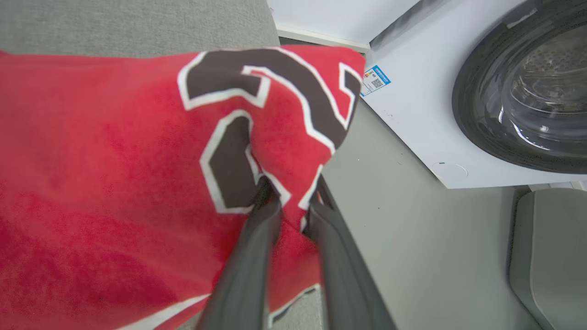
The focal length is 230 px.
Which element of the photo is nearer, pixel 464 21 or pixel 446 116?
pixel 464 21

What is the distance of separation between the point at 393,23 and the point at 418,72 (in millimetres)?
191

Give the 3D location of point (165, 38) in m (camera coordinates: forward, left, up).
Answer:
(0.157, 0.090, 0.088)

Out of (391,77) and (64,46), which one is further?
(391,77)

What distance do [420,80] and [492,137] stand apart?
0.210 m

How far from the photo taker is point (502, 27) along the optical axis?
0.391m

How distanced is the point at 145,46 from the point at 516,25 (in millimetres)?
572

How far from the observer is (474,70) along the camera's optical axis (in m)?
0.455

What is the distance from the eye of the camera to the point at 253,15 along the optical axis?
0.209 meters

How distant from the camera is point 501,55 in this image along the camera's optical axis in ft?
1.348

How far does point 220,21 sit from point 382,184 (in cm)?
55.8

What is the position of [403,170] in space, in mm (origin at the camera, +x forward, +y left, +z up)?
(658, -330, -24)

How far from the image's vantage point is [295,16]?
53.0cm

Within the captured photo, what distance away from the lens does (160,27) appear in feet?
0.514

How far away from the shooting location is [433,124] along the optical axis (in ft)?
1.903

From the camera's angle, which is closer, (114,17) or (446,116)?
(114,17)

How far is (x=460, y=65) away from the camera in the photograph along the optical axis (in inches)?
18.82

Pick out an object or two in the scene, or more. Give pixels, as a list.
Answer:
- white washing machine (412, 137)
- dark round door (522, 87)
- small blue-edged sticker (375, 79)
- pale floor (412, 238)
